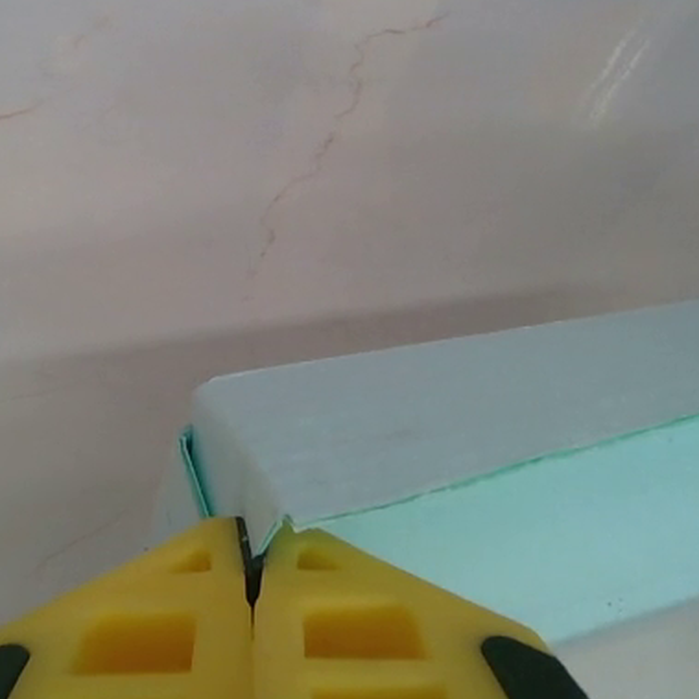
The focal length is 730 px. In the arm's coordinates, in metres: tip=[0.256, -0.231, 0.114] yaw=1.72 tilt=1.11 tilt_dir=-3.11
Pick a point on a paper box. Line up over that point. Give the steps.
Paper box: at (521, 408)
Where the gripper would land: (256, 565)
Error right in the picture ≈ 0.038 m
Error up in the picture ≈ 0.022 m
Picture right, in the arm's axes = (cos(yaw), sin(yaw)) = (cos(1.72), sin(1.72)) = (-0.149, 0.989)
Picture up, in the arm's axes = (-sin(yaw), cos(yaw)) = (-0.989, -0.149)
Move = error right × picture right + error up × picture up = 0.038 × (-0.149, 0.989) + 0.022 × (-0.989, -0.149) = (-0.027, 0.034) m
Target = tip + move = (0.256, -0.231) + (-0.027, 0.034) = (0.229, -0.197) m
Distance to move = √((-0.027)² + 0.034²) = 0.043 m
Lined up to begin with (within 0.02 m)? 0.043 ≥ 0.02, so no
